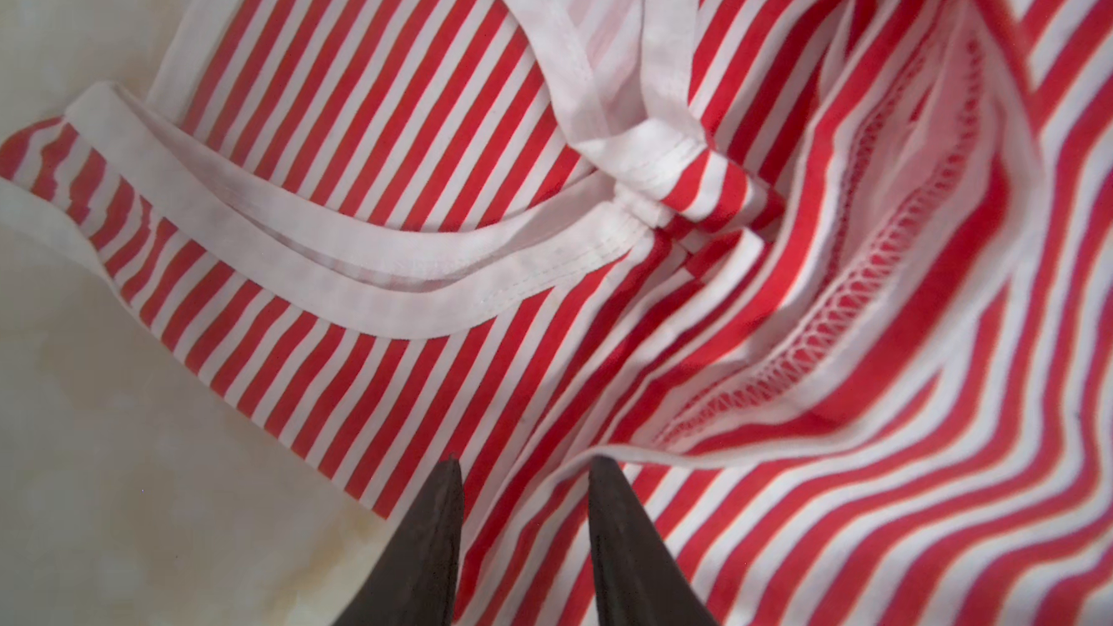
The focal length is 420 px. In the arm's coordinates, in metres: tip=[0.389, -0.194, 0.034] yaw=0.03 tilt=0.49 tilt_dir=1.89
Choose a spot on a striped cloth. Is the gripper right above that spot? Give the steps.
Striped cloth: pixel (368, 150)
Going straight down, the gripper lands at: (523, 456)
Error right in the picture ≈ -0.045 m
Error up in the picture ≈ 0.078 m
Picture right, in the arm's axes = (cos(yaw), sin(yaw)) = (cos(0.03), sin(0.03)) = (1.000, 0.030)
Picture up, in the arm's axes = (-sin(yaw), cos(yaw)) = (-0.030, 1.000)
Move = error right × picture right + error up × picture up = -0.045 × (1.000, 0.030) + 0.078 × (-0.030, 1.000) = (-0.047, 0.077) m
Target = tip + move = (0.389, -0.194) + (-0.047, 0.077) = (0.342, -0.117) m
Length of the move = √((-0.047)² + 0.077²) = 0.090 m
Lined up (within 0.02 m)? 0.090 ≥ 0.02, so no
